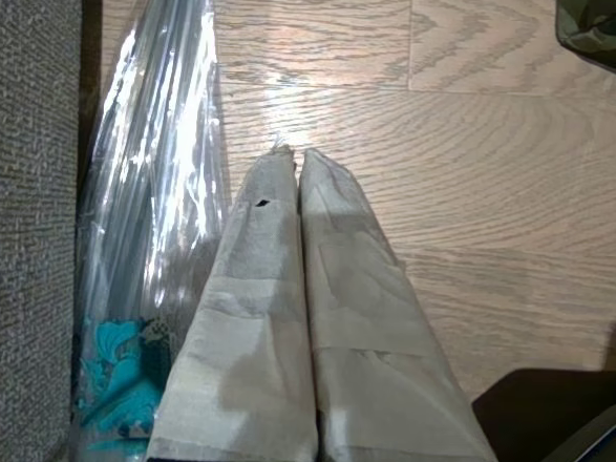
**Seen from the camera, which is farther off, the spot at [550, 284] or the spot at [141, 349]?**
The spot at [550, 284]

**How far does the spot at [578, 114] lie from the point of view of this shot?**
610 millimeters

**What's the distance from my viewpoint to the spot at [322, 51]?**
589 millimeters

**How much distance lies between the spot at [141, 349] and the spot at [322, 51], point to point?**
293 millimeters

